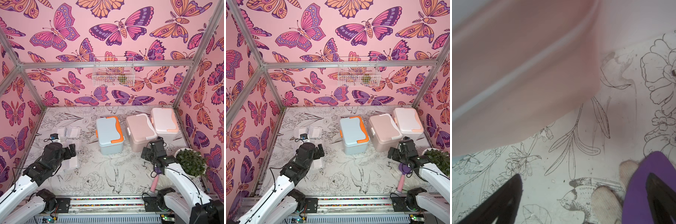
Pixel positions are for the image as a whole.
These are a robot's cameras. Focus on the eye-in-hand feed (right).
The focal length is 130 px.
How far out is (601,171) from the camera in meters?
0.155

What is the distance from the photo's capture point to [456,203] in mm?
216

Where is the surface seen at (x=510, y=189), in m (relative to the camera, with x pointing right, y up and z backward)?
(-0.034, -0.047, -0.089)

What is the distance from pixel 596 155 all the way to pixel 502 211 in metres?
0.109

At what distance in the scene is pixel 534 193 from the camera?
0.593ft

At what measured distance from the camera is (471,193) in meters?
0.211

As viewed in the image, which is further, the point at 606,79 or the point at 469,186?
the point at 469,186

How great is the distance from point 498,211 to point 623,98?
0.155 m

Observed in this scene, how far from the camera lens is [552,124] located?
0.182m

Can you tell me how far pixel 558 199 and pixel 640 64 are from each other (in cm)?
19.8

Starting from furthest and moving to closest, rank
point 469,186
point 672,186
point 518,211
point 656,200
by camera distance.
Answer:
point 469,186, point 518,211, point 672,186, point 656,200

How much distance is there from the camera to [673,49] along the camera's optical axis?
0.142 m

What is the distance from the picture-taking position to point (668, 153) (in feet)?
0.438

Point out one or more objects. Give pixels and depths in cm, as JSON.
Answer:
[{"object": "purple brush", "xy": [639, 186], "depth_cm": 13.2}]

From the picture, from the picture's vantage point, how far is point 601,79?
16.7 centimetres

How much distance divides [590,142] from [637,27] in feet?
0.525

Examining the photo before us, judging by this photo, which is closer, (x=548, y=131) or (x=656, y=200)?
(x=656, y=200)

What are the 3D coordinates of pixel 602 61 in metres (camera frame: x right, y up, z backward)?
(0.054, 0.066, -0.169)
